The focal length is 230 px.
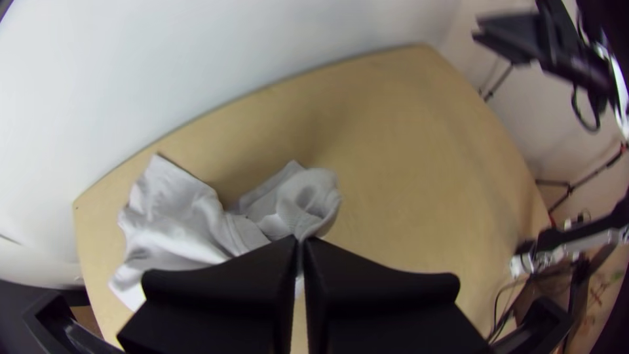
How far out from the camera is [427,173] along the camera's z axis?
416mm

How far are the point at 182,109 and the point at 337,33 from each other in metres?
0.40

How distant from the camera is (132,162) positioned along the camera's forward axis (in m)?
0.41

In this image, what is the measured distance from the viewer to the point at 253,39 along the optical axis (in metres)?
0.38

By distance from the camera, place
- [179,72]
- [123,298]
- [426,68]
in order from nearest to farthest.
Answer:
[123,298], [179,72], [426,68]

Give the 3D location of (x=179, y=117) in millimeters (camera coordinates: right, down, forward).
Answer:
(-265, -138, 436)

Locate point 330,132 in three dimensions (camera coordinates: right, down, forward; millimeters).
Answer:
(60, -93, 441)

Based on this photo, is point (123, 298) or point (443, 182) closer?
point (123, 298)

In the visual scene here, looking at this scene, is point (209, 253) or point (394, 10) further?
point (394, 10)

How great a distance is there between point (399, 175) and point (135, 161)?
1.840ft

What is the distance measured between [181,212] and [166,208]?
0.04 m

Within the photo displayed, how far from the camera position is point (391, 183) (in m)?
0.41

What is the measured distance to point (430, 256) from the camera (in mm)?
354

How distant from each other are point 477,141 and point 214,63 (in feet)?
2.13

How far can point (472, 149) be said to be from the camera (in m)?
0.44

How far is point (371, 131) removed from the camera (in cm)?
44.6

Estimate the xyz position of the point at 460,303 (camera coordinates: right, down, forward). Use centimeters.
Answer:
(32.0, 24.7, 31.6)

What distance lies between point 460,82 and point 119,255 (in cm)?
101.2

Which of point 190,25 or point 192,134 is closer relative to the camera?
point 190,25

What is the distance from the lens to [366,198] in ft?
1.29

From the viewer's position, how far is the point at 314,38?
0.45m

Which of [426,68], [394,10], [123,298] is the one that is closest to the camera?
[123,298]

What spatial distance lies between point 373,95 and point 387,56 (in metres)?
0.18
